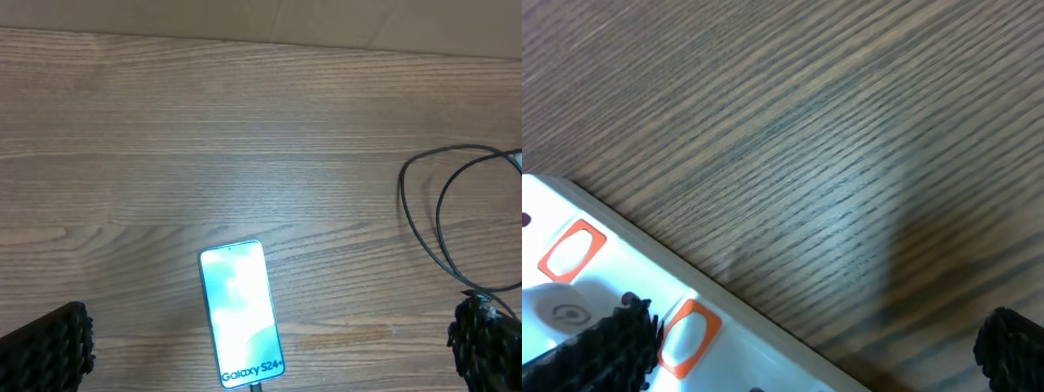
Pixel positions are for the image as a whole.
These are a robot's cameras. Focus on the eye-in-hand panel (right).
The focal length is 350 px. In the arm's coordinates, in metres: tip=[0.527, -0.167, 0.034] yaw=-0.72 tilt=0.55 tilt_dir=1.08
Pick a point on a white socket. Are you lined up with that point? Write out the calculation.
White socket: at (618, 272)
Going straight down, the gripper lands at: (843, 295)
Offset right in the image ≈ -0.079 m
Offset up in the image ≈ 0.009 m
Image right, in the arm's axes = (cos(yaw), sin(yaw)) = (cos(-0.72), sin(-0.72)) = (0.752, -0.659)
Image up, in the arm's axes = (-sin(yaw), cos(yaw)) = (0.659, 0.752)
Move = offset right × image right + offset up × image up = -0.079 × (0.752, -0.659) + 0.009 × (0.659, 0.752) = (-0.053, 0.059) m
New position = tip + move = (0.527, -0.167) + (-0.053, 0.059) = (0.474, -0.108) m
Distance to move = √((-0.053)² + 0.059²) = 0.079 m
Lined up (within 0.02 m)? 0.079 ≥ 0.02, so no
